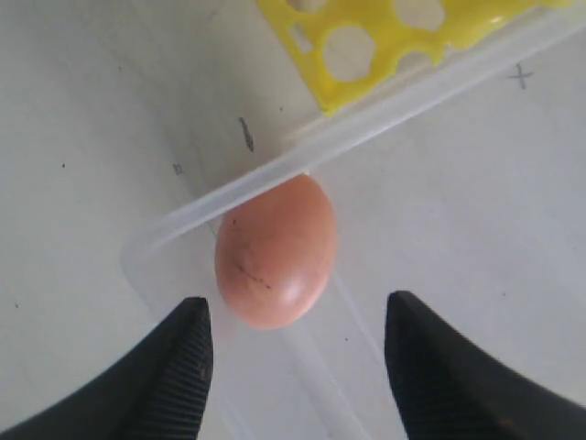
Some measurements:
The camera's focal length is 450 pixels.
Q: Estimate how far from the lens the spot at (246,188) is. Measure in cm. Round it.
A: 18
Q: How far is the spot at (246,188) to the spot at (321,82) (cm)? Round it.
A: 6
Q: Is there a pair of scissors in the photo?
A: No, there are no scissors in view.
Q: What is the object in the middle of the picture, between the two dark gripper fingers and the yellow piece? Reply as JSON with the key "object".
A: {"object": "orange-brown egg-shaped object"}
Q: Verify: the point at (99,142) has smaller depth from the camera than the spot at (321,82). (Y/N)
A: N.
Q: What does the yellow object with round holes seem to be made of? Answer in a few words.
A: Yellow plastic, it seems
